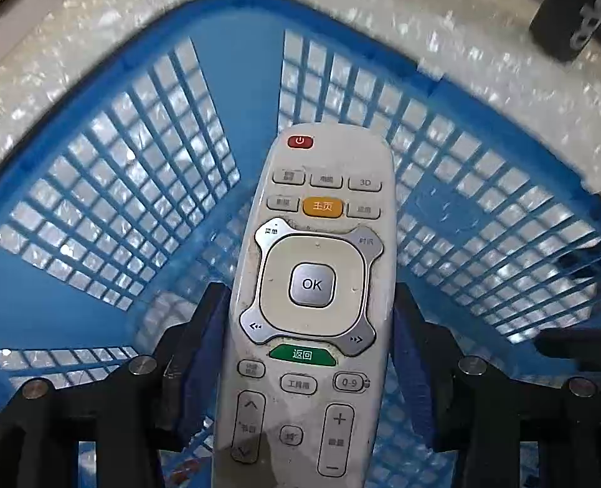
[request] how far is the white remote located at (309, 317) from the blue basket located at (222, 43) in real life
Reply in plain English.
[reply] Straight line: 0.12 m.
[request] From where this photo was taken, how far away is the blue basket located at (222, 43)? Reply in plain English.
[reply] It's about 0.14 m away.
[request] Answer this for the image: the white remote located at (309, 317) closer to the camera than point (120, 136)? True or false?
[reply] True.
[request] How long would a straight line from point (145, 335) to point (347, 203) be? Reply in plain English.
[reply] Straight line: 0.14 m.
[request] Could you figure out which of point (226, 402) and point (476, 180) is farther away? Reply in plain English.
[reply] That's point (476, 180).
